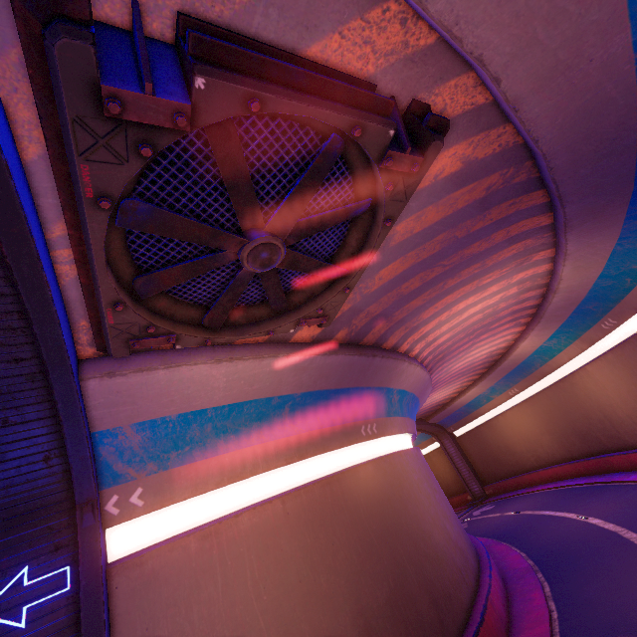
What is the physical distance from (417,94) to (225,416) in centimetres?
919

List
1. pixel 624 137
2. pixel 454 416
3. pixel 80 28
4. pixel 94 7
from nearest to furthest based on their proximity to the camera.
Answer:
1. pixel 80 28
2. pixel 94 7
3. pixel 624 137
4. pixel 454 416

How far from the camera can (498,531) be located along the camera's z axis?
25.9m

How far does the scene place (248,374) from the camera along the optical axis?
9.45m

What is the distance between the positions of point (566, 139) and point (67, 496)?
13554mm

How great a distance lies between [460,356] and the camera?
24.7 meters

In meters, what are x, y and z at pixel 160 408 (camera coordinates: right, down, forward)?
(-4.11, 2.35, 8.30)

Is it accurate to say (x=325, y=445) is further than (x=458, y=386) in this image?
No

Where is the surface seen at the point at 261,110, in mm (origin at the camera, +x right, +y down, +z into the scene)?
(-710, -2576, 3953)

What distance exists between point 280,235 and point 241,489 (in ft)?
27.1

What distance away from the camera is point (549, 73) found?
201 inches

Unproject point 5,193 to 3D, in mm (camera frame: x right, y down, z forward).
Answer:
(-3862, -1541, 3930)

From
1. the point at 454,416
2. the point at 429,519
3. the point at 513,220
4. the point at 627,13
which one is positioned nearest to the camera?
the point at 627,13

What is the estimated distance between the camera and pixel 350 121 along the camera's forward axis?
454 cm

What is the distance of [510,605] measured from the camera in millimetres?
14469

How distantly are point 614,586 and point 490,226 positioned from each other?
49.0 feet

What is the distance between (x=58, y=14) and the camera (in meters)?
2.91

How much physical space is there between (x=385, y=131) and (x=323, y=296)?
416 centimetres

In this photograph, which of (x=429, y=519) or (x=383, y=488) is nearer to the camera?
(x=383, y=488)

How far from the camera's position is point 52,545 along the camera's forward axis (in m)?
6.94

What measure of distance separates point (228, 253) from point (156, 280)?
1.40m

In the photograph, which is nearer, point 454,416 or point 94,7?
point 94,7

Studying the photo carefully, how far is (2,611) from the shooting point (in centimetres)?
618
